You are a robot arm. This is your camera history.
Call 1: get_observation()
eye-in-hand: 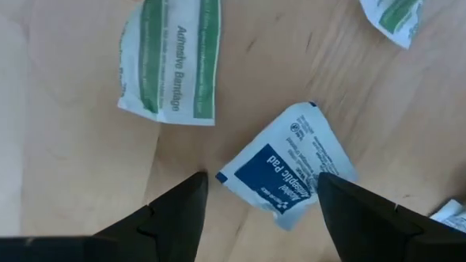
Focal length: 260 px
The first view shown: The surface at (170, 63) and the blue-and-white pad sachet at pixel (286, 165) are 5.3 centimeters apart.
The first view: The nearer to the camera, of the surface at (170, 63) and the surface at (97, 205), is the surface at (170, 63).
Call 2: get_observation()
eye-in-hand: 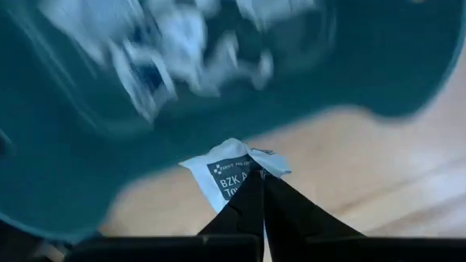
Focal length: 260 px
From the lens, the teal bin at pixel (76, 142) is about 15.3 centimeters away.
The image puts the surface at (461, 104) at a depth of 20.0 centimeters.
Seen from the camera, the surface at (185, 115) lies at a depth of 16.9 centimeters.
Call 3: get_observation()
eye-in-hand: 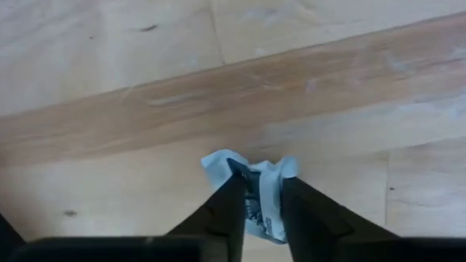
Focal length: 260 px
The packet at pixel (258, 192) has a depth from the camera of 9.3 centimeters.
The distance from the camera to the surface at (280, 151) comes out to 9.9 centimeters.
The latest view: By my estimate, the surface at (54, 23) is 7.6 centimeters from the camera.
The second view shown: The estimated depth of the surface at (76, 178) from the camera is 13.8 centimeters.
